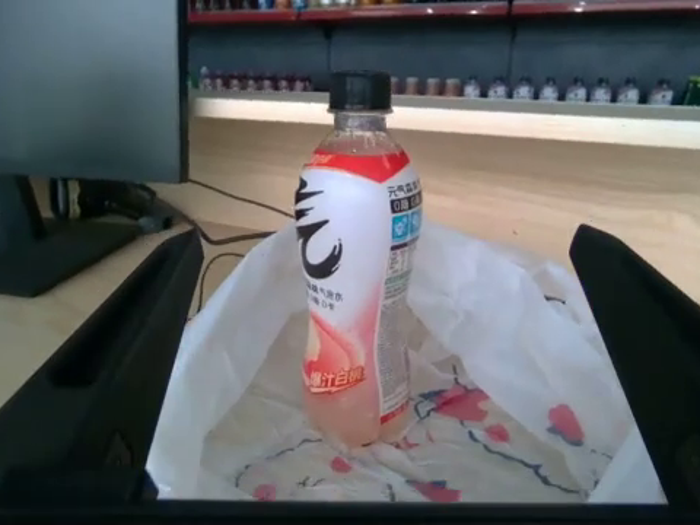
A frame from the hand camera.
Is the camera more than 70 centimeters away from pixel 481,213? Return a boolean.
Answer: False
how far away is pixel 611,139 from the camera in this shot
Answer: 33.0 centimeters.
how much further is pixel 381,435 than pixel 190,449 from the cam
Answer: 5.9 centimeters.
Camera distance of pixel 524,470?
Answer: 27.5 centimeters.
Give me the depth of pixel 344,239.
Answer: 23.2 centimeters.
